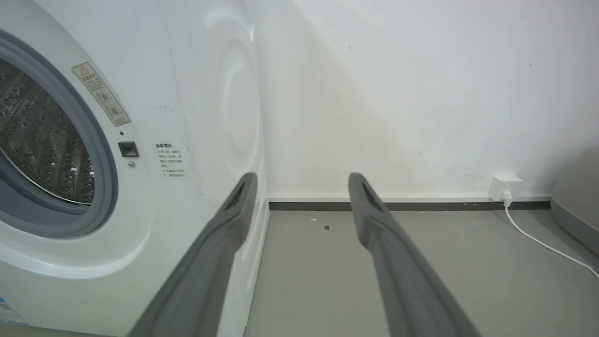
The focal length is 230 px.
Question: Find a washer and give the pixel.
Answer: (186, 116)

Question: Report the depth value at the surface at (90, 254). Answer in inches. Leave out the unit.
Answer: 16.0

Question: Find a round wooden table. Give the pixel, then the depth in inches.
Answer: not in frame

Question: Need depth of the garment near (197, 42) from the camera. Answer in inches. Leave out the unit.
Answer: not visible

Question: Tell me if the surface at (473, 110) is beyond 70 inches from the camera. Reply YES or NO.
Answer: NO

